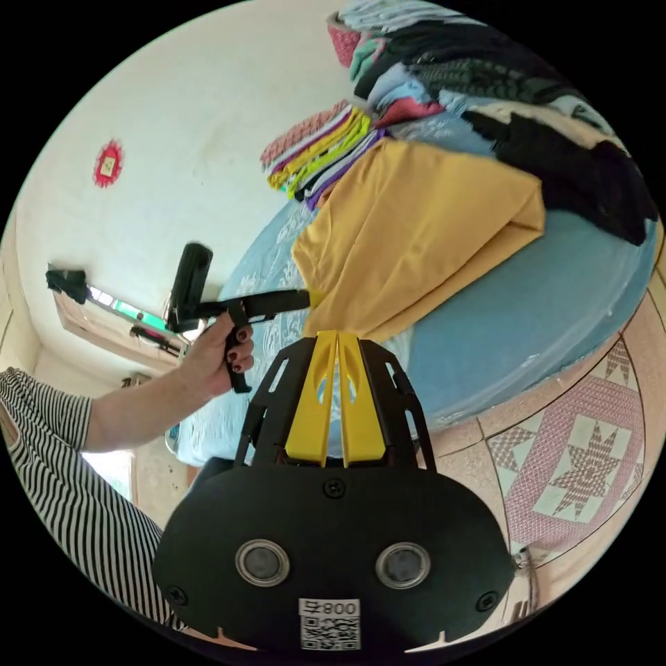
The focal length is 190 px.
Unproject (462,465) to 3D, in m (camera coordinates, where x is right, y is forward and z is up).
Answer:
(0.455, 0.514, -0.457)

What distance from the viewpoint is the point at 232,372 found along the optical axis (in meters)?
0.226

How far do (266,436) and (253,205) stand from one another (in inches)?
48.09

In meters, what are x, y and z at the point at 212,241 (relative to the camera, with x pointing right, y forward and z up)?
(-0.778, 0.995, 0.607)

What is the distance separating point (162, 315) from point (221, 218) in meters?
1.011

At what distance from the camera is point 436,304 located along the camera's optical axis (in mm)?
180

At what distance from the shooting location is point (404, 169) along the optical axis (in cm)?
22.3

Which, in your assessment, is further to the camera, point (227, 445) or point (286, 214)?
point (286, 214)

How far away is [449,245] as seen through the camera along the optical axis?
17.1 cm

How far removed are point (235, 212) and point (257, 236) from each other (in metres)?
0.200

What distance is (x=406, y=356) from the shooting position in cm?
19.8

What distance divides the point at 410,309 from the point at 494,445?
26.34 inches

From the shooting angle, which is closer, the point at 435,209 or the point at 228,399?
the point at 435,209

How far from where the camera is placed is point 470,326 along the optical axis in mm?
161

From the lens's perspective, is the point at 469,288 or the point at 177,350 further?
the point at 177,350

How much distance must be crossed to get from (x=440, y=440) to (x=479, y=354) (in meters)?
0.638

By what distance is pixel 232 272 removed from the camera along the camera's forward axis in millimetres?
1161

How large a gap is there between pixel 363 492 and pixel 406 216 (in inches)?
11.27

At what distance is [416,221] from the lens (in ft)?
0.698

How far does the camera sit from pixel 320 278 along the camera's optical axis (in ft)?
1.114

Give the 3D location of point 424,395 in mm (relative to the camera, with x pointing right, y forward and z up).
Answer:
(89, 179, -57)

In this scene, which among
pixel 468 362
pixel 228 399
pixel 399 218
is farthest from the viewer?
pixel 228 399

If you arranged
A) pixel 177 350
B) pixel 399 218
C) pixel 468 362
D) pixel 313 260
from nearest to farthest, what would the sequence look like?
pixel 468 362 → pixel 399 218 → pixel 313 260 → pixel 177 350
